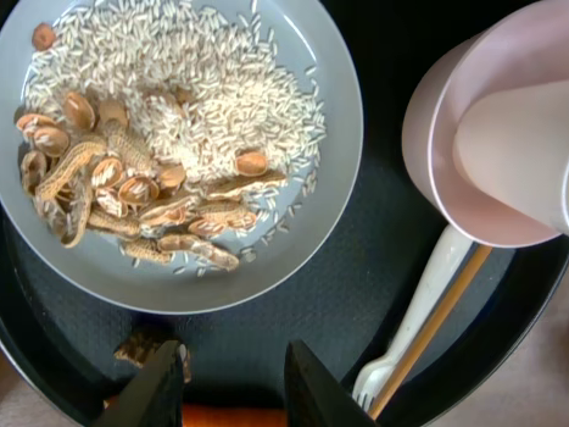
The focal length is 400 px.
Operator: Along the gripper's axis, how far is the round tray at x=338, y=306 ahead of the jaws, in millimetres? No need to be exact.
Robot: 140 mm
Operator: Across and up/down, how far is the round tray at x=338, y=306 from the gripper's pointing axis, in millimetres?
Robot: 68 mm to the right / 95 mm down
